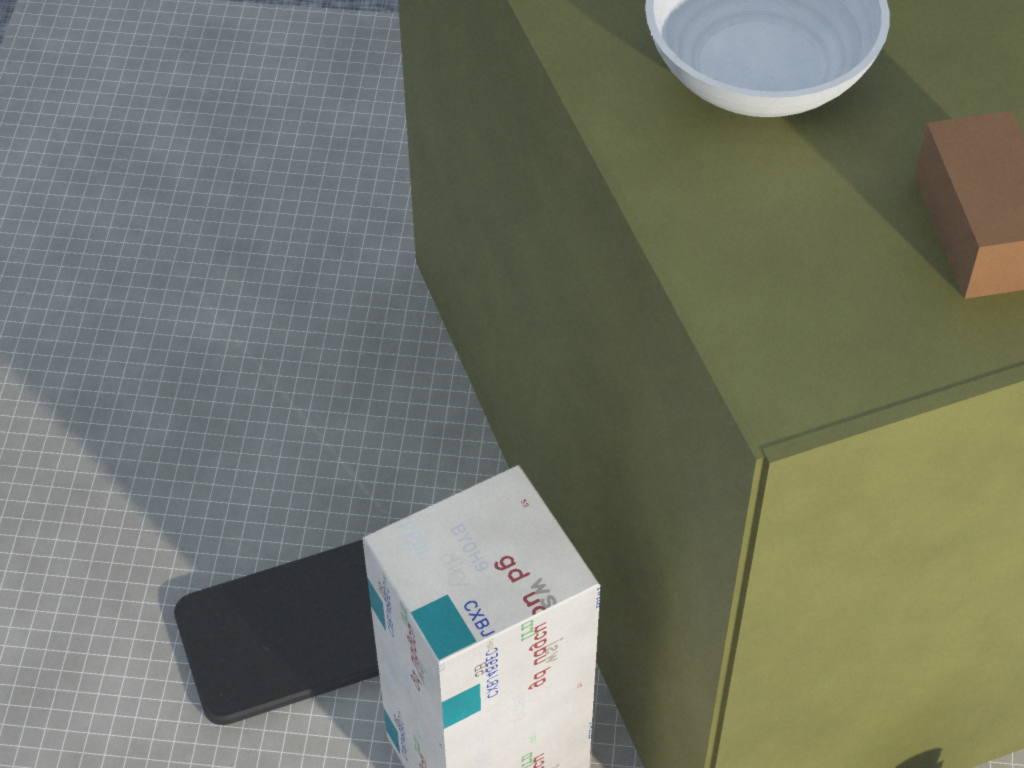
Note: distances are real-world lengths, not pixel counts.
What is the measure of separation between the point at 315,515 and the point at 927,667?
1.167 ft

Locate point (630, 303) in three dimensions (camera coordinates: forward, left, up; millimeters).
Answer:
(757, -45, 31)

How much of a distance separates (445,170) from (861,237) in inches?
13.12

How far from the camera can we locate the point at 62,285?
1.16 meters

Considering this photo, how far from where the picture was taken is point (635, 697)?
94.7cm

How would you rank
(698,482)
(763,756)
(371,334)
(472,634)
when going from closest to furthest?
1. (698,482)
2. (472,634)
3. (763,756)
4. (371,334)

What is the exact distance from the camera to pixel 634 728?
97.0 centimetres

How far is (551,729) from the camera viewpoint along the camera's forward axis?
90.2 centimetres

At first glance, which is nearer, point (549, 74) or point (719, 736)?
point (549, 74)

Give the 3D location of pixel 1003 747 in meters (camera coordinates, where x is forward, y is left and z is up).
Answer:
(0.968, -0.240, -0.177)

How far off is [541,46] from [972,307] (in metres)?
0.20

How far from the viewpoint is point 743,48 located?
77.7cm

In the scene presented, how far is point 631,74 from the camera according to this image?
774 millimetres

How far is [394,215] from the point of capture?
1187 mm

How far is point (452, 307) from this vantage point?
110.0 cm

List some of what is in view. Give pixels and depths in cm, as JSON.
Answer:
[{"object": "bowl", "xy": [768, 49], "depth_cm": 77.6}]

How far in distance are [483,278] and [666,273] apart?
11.54 inches

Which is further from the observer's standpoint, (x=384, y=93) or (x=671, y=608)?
(x=384, y=93)
